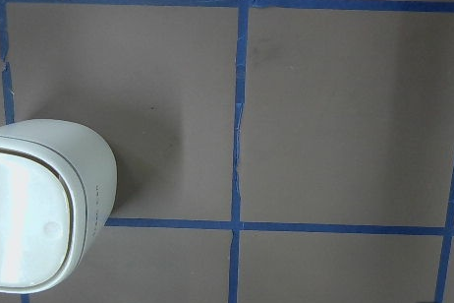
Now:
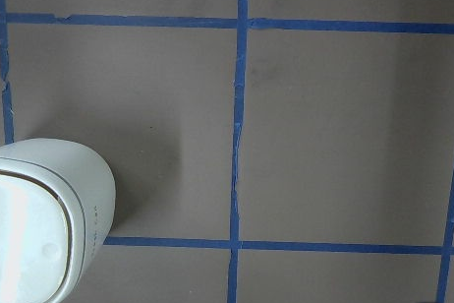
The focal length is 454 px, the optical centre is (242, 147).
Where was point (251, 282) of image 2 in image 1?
[252, 263]
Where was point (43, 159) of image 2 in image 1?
[44, 138]
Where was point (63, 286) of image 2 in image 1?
[65, 264]
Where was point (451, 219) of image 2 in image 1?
[453, 200]
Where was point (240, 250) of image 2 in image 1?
[241, 231]
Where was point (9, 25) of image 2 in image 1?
[8, 4]
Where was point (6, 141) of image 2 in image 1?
[6, 121]
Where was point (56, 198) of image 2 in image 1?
[57, 176]
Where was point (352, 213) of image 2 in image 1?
[354, 194]
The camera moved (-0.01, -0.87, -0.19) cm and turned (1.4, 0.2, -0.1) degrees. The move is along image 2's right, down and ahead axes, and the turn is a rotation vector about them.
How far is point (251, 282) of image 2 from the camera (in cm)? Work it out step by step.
Same point in image 1: (252, 263)
Lens distortion: small
Corrected for the turn = (252, 263) rotated by (-1.4, -0.2, 0.1) degrees = (250, 275)
Disparity in y = 275 − 282 = -7 px, too small to triangulate
Depth ≈ 51.6 cm
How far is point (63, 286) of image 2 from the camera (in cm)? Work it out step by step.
Same point in image 1: (65, 264)
Lens distortion: small
Corrected for the turn = (65, 264) rotated by (-1.4, -0.2, 0.1) degrees = (62, 276)
Disparity in y = 276 − 286 = -10 px
Pixels from centre = 276 − 147 = 129 px
Depth = (focal length × move down − pixels from centre × move ahead) ÷ disparity = (454 × (-0.87) − 129 × (-0.19)) ÷ (-10) = (-394.98 − (-24.51)) ÷ (-10) = -370.47 ÷ (-10) = 37.0 cm
